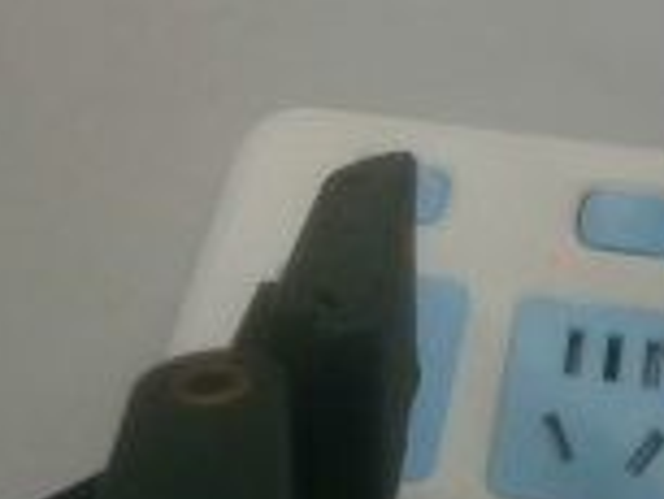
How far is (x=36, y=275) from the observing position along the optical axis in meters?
0.214

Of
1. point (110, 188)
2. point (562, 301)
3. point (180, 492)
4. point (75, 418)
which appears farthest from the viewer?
point (110, 188)

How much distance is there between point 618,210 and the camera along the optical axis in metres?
0.161

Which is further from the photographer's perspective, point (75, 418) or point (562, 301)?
point (75, 418)

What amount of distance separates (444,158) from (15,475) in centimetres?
10.3

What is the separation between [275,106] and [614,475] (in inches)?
4.61

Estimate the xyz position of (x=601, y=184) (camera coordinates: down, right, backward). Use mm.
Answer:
(-12, 48, -163)

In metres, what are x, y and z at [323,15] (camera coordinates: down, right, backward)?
(-0.057, -0.002, -0.229)

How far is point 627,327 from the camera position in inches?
5.98

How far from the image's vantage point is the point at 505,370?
6.04 inches

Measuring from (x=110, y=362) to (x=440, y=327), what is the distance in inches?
3.00

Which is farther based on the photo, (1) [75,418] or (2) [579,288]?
(1) [75,418]

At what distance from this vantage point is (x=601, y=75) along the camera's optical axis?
0.207 metres

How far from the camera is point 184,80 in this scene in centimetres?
22.8

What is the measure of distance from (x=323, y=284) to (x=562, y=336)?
8.4 centimetres

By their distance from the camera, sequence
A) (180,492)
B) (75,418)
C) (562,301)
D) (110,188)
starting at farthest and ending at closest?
(110,188) → (75,418) → (562,301) → (180,492)

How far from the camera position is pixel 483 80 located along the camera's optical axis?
21.3cm

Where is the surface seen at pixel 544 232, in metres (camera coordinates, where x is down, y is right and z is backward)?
(-0.003, 0.037, -0.162)

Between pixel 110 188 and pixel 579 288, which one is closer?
pixel 579 288

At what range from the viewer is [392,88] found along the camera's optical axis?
217mm

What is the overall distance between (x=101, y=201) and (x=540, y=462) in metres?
0.118

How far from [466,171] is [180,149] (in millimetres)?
78

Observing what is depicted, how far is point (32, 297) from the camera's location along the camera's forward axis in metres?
0.211
